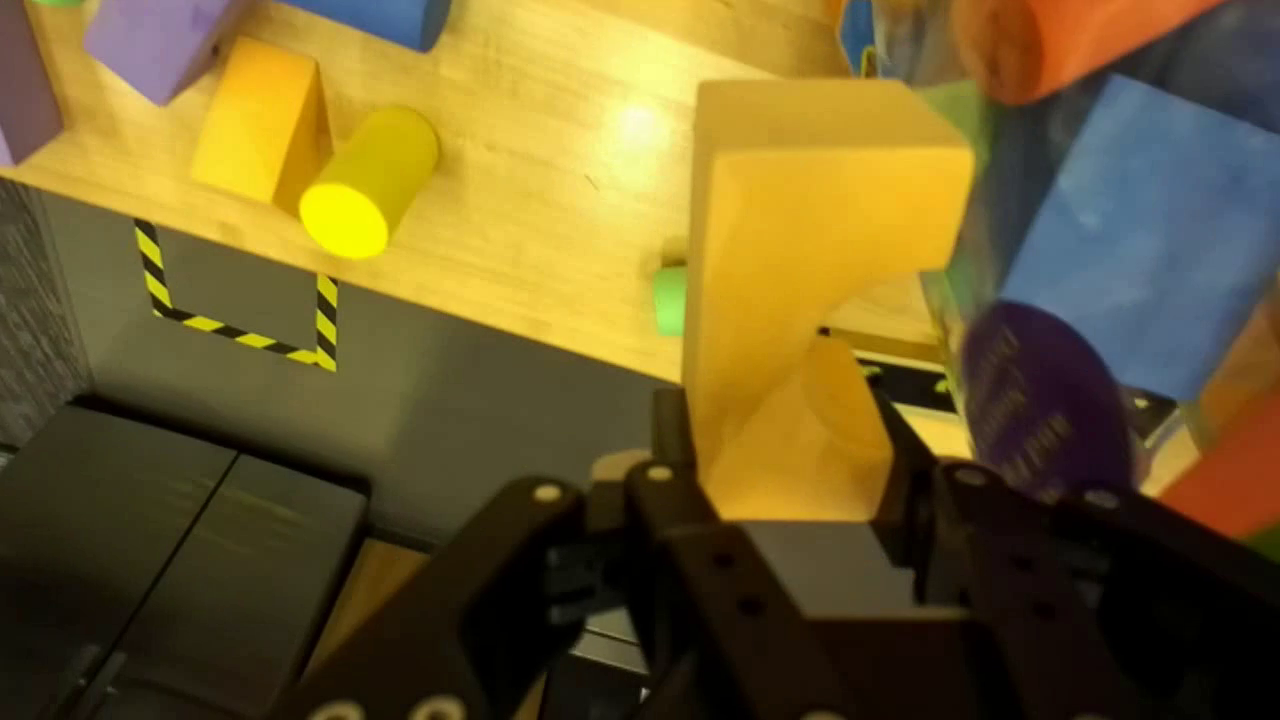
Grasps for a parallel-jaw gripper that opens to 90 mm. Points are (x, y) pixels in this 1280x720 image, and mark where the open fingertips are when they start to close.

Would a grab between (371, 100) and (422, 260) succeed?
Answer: Yes

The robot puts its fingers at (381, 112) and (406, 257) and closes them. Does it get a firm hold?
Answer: Yes

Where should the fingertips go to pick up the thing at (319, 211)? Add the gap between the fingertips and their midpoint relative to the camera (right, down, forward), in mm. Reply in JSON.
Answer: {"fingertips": [[309, 143], [427, 227]], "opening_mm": 61, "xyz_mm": [-125, -81, 338]}

